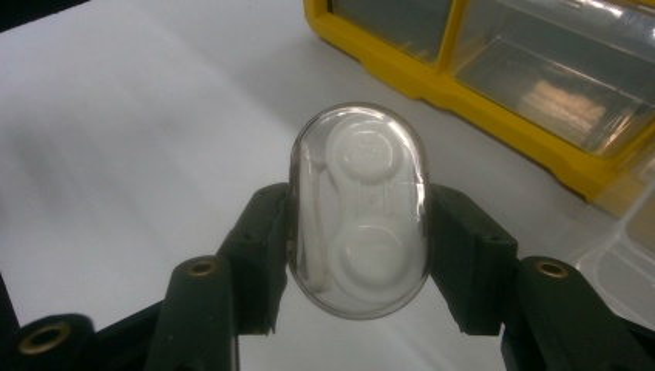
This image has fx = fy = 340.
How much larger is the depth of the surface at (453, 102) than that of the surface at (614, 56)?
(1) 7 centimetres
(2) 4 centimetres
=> (1) 7 centimetres
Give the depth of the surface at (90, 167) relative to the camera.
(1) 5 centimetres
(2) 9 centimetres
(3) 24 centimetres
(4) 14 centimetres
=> (3) 24 centimetres
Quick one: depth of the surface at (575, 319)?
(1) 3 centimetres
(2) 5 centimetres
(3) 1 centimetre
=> (2) 5 centimetres
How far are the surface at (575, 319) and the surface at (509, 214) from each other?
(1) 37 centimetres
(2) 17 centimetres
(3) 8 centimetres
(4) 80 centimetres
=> (2) 17 centimetres
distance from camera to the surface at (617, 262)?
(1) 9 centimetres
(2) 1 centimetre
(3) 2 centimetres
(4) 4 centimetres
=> (1) 9 centimetres
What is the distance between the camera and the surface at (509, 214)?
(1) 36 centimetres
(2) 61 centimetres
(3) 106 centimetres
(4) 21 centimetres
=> (4) 21 centimetres
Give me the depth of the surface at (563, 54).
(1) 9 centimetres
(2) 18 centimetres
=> (2) 18 centimetres
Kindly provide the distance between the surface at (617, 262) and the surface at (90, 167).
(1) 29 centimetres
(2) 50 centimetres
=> (1) 29 centimetres
